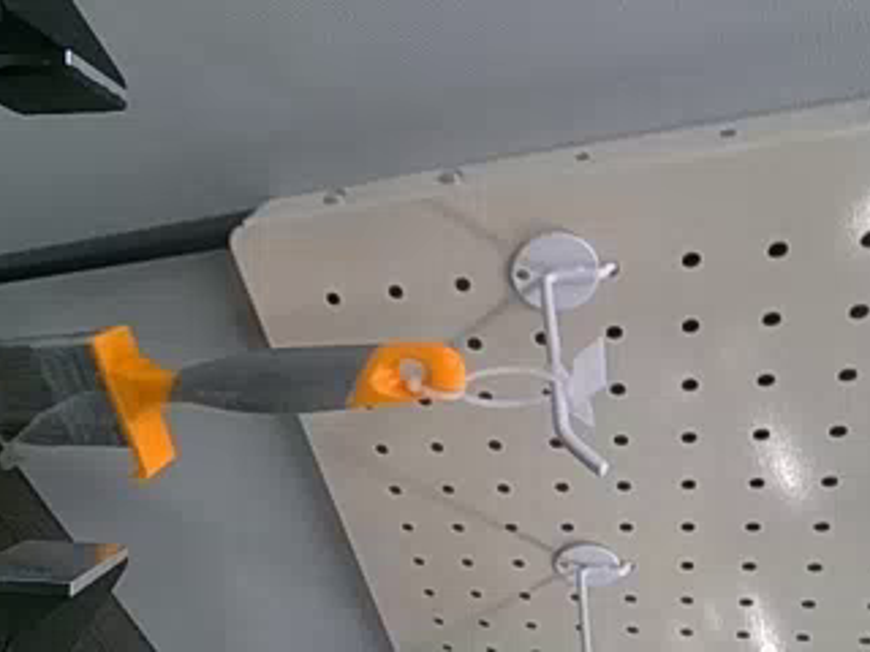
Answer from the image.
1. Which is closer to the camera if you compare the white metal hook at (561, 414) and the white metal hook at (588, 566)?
white metal hook at (561, 414)
